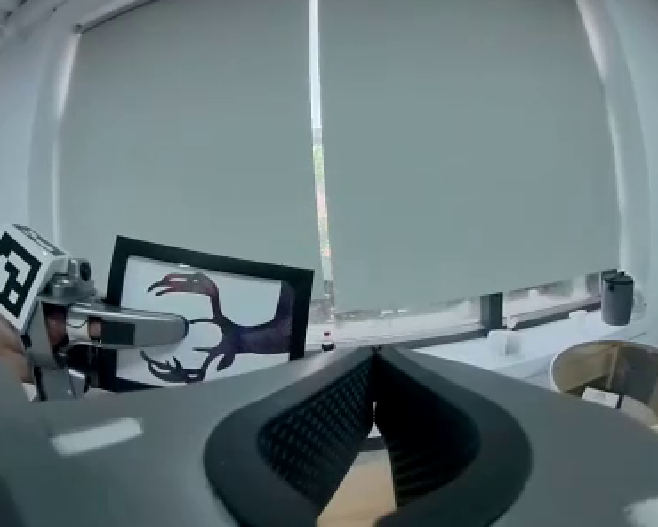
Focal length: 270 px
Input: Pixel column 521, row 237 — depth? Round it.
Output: I'd say 112 centimeters.
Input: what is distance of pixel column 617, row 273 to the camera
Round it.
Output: The camera is 101 centimeters from pixel column 617, row 273.
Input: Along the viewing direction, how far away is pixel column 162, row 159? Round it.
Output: I'd estimate 124 centimeters.
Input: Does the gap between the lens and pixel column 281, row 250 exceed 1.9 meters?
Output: No.
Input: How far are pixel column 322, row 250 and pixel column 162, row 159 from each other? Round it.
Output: They're about 94 centimeters apart.
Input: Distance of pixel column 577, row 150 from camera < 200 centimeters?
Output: Yes.
